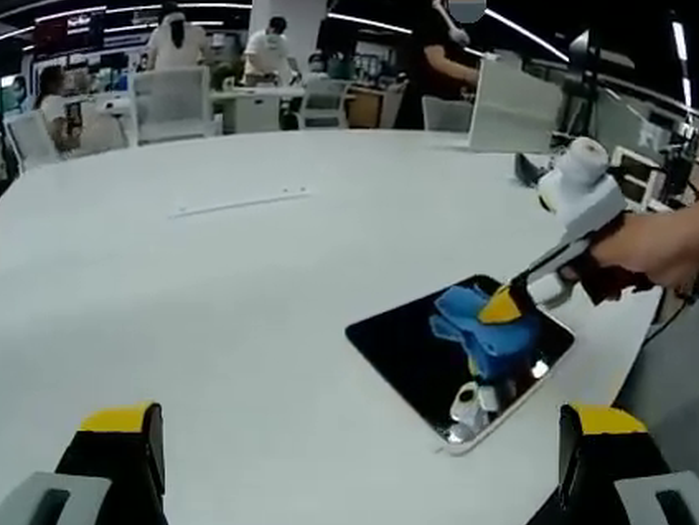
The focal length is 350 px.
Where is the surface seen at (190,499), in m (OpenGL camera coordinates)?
(-0.111, -0.161, -0.181)

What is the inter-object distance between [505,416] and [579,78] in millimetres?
2254

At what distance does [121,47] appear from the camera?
413.9 centimetres

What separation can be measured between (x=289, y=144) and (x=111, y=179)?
56.0 centimetres

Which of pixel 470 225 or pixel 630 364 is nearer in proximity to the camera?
pixel 630 364

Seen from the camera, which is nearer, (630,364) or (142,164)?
(630,364)

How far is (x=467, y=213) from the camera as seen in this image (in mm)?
666

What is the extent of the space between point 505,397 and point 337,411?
0.152 metres

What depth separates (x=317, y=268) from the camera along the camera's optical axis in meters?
0.447

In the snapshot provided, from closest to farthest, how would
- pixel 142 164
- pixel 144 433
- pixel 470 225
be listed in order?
pixel 144 433 < pixel 470 225 < pixel 142 164

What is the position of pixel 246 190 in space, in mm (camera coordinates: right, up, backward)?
(-209, 145, -677)

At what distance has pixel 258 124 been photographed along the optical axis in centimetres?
275.8

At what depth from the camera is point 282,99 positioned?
9.297 feet

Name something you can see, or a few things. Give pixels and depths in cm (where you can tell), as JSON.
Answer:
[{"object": "blue cleaning cloth", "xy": [480, 329], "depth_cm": 32.8}, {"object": "white table", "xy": [197, 306], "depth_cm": 35.9}, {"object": "dark rectangular mirror", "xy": [417, 349]}, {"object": "thin strip", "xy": [248, 203], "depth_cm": 61.7}]

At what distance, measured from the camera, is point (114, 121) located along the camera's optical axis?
191.2cm

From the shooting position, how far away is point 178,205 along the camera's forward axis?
0.596m

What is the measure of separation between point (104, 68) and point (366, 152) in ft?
19.877

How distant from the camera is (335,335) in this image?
0.342 meters
